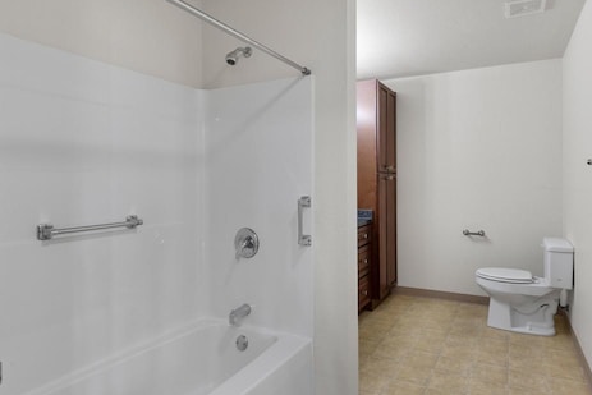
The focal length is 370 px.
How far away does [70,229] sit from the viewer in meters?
1.69

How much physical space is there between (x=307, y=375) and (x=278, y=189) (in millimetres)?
958

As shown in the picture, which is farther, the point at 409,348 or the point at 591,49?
the point at 409,348

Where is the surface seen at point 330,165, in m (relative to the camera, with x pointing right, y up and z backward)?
(0.18, 0.17, -1.90)

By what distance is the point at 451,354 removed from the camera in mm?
2617

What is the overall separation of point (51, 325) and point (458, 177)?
3430mm

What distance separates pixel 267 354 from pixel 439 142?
9.37ft

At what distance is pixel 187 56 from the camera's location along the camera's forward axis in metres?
2.31

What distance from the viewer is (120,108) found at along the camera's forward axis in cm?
191

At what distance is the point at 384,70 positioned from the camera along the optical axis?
3.66m

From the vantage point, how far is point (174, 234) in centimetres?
222

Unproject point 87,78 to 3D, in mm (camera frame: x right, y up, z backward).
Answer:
(-943, 548, -1763)

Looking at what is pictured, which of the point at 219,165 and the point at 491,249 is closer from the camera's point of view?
the point at 219,165

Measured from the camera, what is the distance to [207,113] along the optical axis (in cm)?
231

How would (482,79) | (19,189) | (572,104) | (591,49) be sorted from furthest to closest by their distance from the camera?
(482,79), (572,104), (591,49), (19,189)

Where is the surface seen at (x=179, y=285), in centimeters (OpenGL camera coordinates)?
(-66, -51, -225)

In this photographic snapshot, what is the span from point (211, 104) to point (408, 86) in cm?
243

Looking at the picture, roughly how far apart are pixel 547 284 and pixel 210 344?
98.2 inches

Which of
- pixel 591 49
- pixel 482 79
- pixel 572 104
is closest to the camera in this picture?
pixel 591 49

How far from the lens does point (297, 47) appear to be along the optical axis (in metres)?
1.98

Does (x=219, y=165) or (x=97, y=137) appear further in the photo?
(x=219, y=165)

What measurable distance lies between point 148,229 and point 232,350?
82cm

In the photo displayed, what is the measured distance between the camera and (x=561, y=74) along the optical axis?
3152mm
